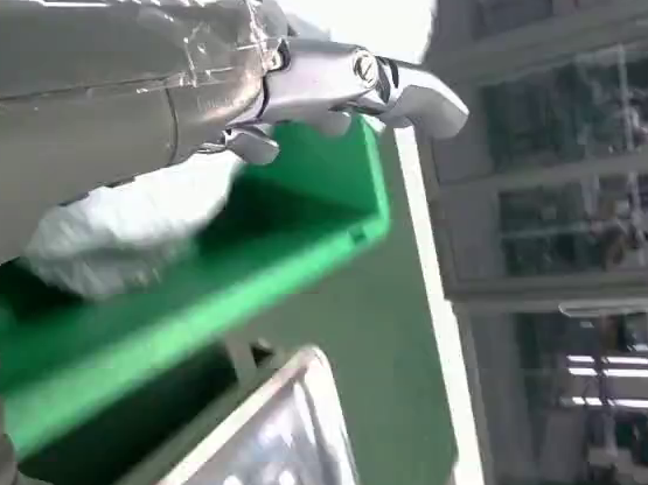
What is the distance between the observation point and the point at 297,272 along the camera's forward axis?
0.907ft

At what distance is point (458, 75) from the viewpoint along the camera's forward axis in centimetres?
258.7

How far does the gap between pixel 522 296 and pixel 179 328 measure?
2655 millimetres

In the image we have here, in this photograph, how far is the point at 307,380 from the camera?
318 mm

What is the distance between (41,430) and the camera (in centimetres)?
16.0

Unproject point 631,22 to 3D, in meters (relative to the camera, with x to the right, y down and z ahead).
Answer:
(1.343, -0.963, 2.156)

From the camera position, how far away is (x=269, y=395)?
0.29m

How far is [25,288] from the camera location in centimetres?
26.4

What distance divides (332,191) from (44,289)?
0.656ft

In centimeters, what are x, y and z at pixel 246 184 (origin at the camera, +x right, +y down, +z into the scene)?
(-6.2, -4.7, 41.0)

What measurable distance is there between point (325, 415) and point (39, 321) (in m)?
0.18

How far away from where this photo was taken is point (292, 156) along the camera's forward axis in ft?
1.28

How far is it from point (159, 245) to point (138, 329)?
89mm

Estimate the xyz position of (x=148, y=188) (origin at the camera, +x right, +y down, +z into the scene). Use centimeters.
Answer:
(-8.9, -2.8, 25.9)

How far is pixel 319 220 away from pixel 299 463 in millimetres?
166

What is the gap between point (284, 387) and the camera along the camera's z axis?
301 millimetres

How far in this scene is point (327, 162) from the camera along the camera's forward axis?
377 mm
